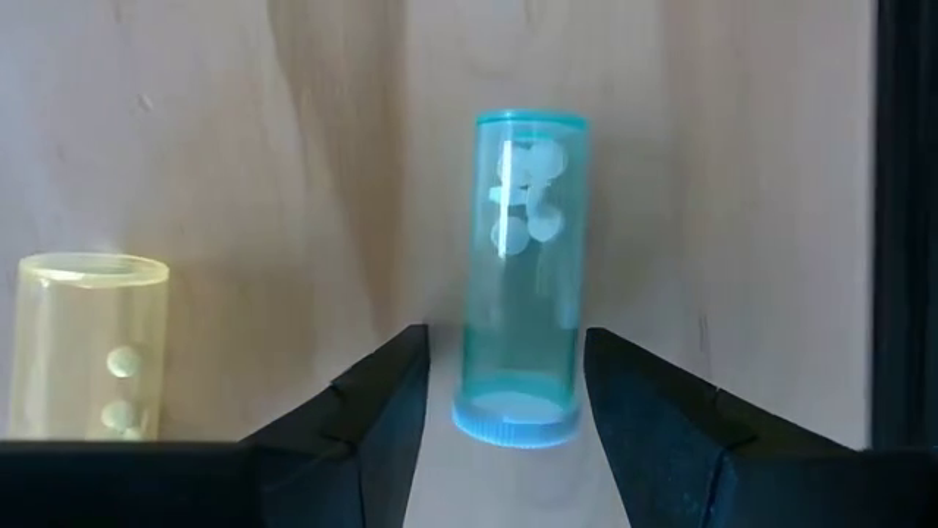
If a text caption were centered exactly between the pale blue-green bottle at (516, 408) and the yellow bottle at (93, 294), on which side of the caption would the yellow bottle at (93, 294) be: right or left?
Left.
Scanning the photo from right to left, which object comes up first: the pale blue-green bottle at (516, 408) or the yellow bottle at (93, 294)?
The pale blue-green bottle.
